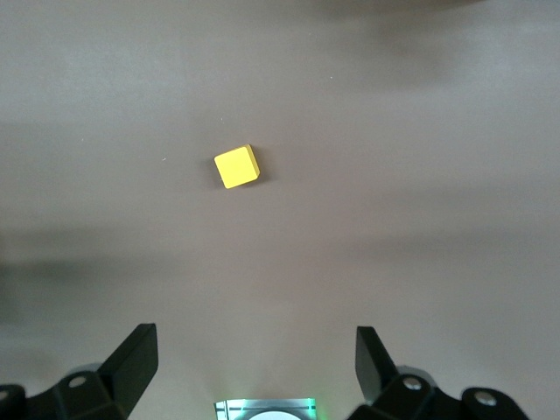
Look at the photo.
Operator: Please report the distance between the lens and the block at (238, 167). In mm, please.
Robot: 487 mm
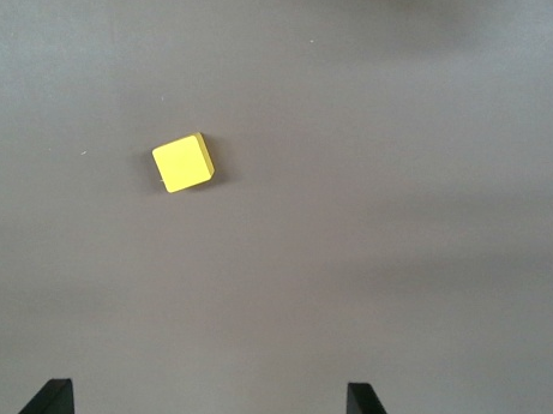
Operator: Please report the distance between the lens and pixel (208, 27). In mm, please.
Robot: 501 mm
